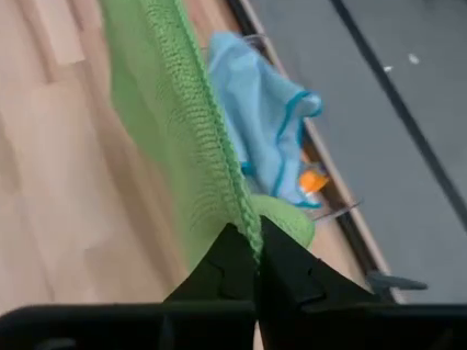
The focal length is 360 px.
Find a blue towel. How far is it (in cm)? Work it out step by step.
Location: (258, 111)
Endpoints: (248, 43), (306, 206)
Span in pixels = sqrt((306 - 248)^2 + (206 - 43)^2) = 173 px
True span ≈ 23.3 cm
Distance from the camera = focal length * true span / span in pixels = 360 * 23.3 / 173 = 48.5 cm
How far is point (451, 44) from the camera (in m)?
1.96
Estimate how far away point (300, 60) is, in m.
1.69
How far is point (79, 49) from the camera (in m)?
0.54
